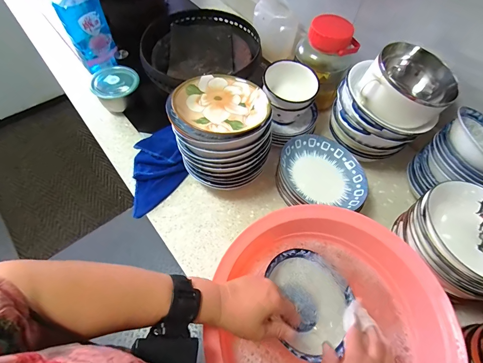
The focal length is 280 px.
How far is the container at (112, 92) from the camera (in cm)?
71.3
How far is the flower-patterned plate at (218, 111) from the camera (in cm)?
51.8
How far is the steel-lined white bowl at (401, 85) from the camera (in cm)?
53.5
